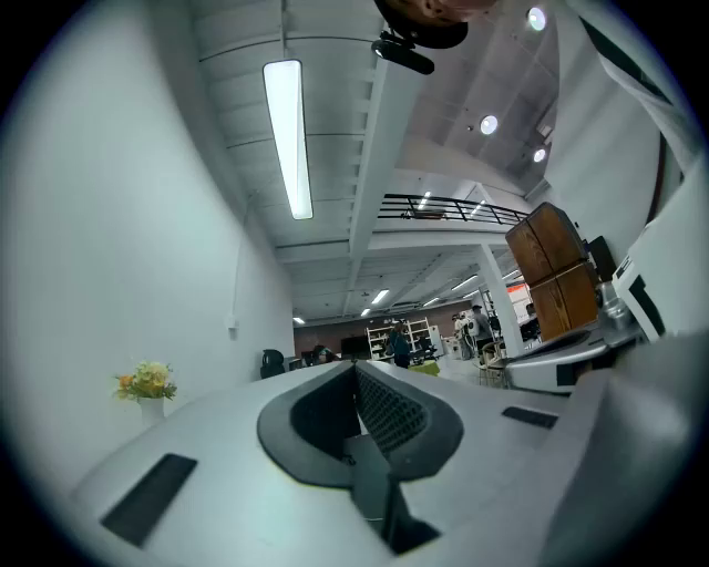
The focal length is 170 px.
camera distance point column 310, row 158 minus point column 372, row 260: -1.90 m
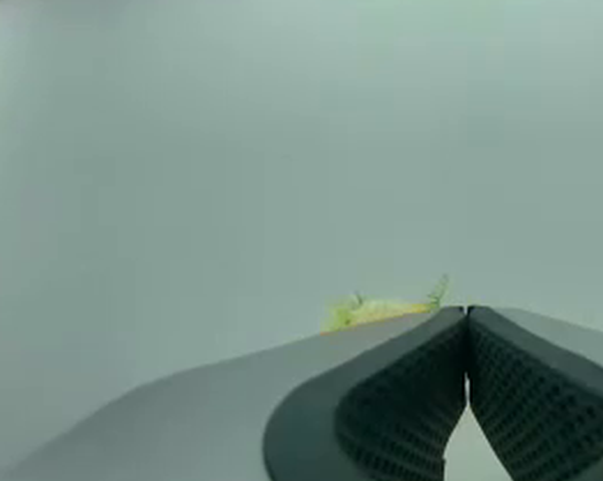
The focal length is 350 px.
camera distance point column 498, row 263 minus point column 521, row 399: 0.40 m
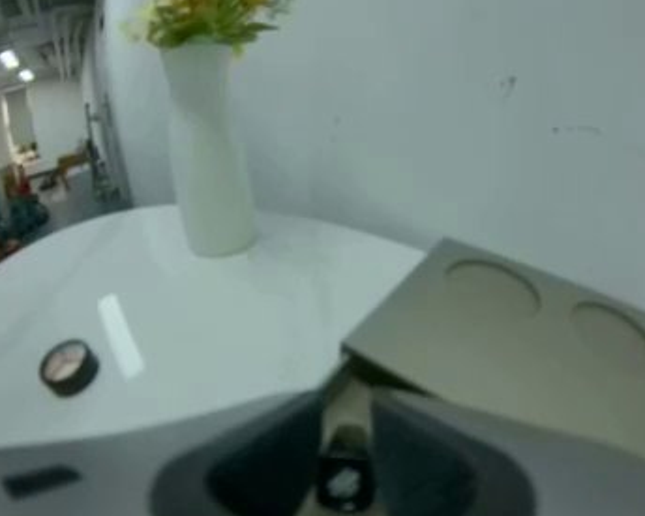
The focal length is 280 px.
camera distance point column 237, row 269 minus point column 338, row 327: 0.08 m
